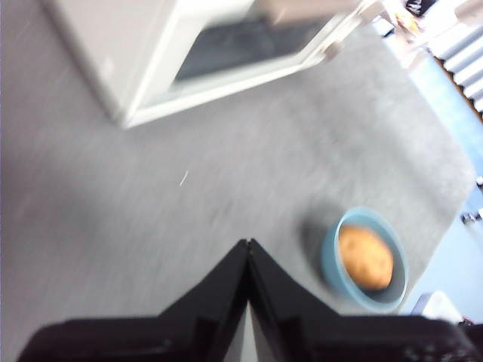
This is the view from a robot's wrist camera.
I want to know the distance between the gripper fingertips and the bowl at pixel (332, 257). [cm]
Approx. 30.0 cm.
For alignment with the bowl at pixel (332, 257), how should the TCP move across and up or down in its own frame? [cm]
Right: 9.8 cm / down: 15.2 cm.
